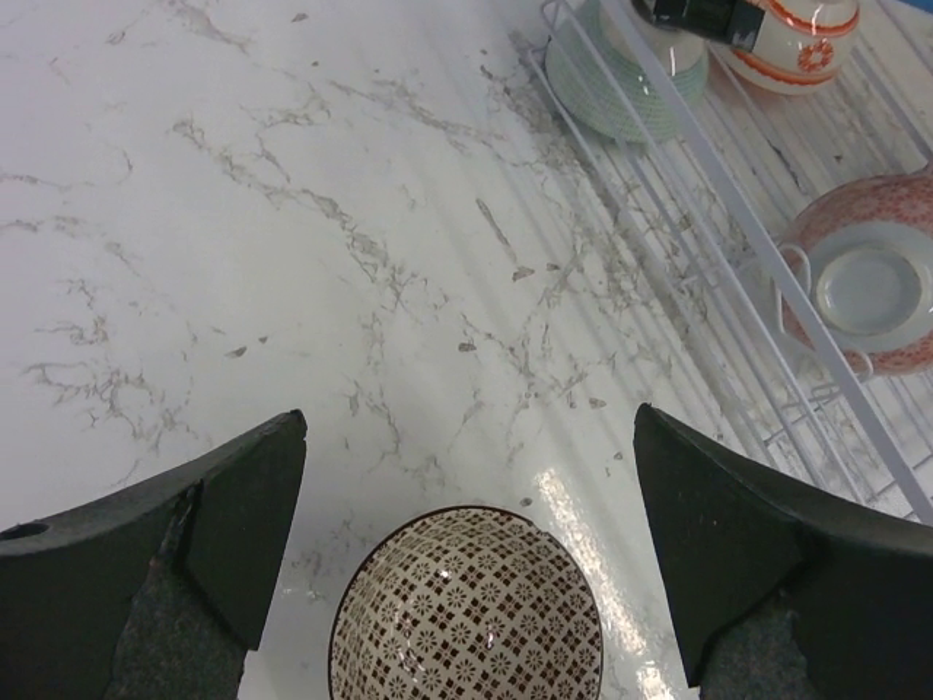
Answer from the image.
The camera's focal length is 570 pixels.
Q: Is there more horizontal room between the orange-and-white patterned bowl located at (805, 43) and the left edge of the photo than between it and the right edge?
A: yes
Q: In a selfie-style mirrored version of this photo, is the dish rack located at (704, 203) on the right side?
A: no
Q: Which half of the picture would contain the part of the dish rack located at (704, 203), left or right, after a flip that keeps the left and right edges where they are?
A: right
